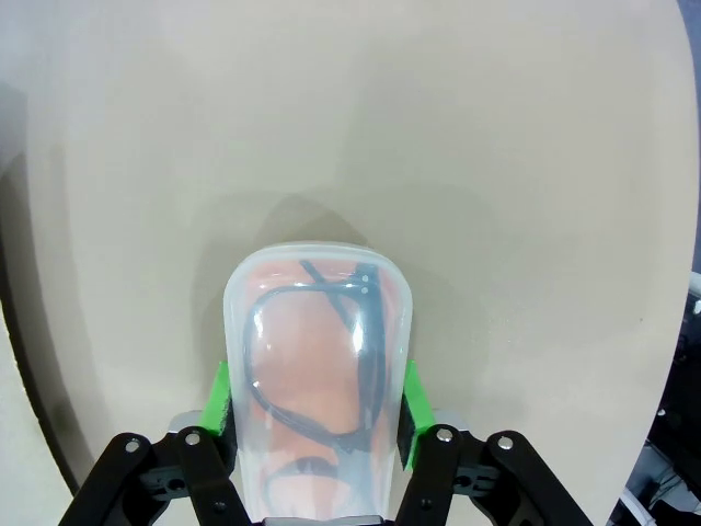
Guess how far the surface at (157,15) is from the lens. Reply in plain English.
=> Measured from the camera, the surface at (157,15) is 4.6 inches away.
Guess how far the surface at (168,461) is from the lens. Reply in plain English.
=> Measured from the camera, the surface at (168,461) is 3.4 inches away.
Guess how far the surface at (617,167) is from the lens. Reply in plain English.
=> Measured from the camera, the surface at (617,167) is 5.6 inches away.
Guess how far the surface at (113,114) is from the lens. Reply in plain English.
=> Measured from the camera, the surface at (113,114) is 4.9 inches away.
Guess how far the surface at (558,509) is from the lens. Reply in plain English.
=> Measured from the camera, the surface at (558,509) is 2.7 inches away.
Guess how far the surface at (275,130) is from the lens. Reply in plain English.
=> Measured from the camera, the surface at (275,130) is 5.2 inches away.
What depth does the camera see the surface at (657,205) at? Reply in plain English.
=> From where the picture was taken, the surface at (657,205) is about 5.9 inches away.
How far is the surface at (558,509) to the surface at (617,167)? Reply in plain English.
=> distance from the surface at (558,509) to the surface at (617,167) is roughly 5.6 inches
